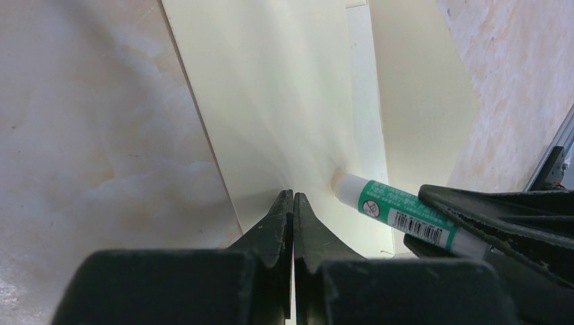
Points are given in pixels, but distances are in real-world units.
The direct distance between the spot at 128,224 and the spot at 524,245 works out to 14.1 centimeters.
The depth at the spot at 39,49 is 8.7 centimeters.
Judging by eye, the spot at 497,71 is 27.9 centimeters from the camera.
